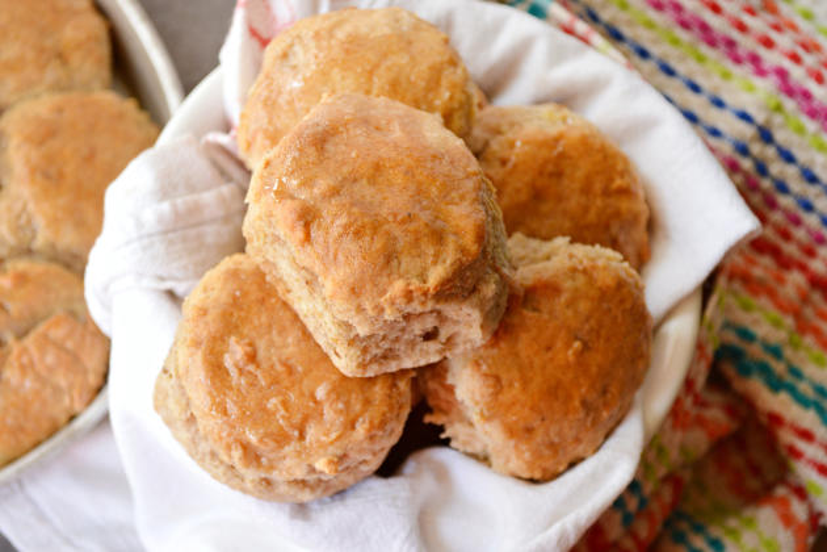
1. Distance of the spot at pixel [563, 71] from the lens?
Options: 39.9 cm | 182.3 cm | 85.3 cm | 389.7 cm
39.9 cm
2. What distance is the golden brown biscuit at pixel [381, 234] from the camera at?
Options: 30.6 cm | 12.3 cm | 19.4 cm
30.6 cm
3. Estimate how far from the lens the spot at pixel [503, 67] is.
Options: 25.6 cm | 40.5 cm
40.5 cm
4. How long would a straight line from the spot at pixel [680, 21] to the golden brown biscuit at pixel [381, 234] be?
Options: 9.4 cm | 19.0 cm
19.0 cm
5. For this image, is the spot at pixel [680, 21] less than 18 cm away from the camera?
Options: Yes | No
No
6. How far is the spot at pixel [817, 208] from where the picture was taken?
Options: 44.9 cm | 21.6 cm
44.9 cm
7. What's the as-the-crow-flies distance from the spot at pixel [503, 67] to the spot at pixel [817, 208]?
Options: 13.4 cm | 7.9 cm
13.4 cm
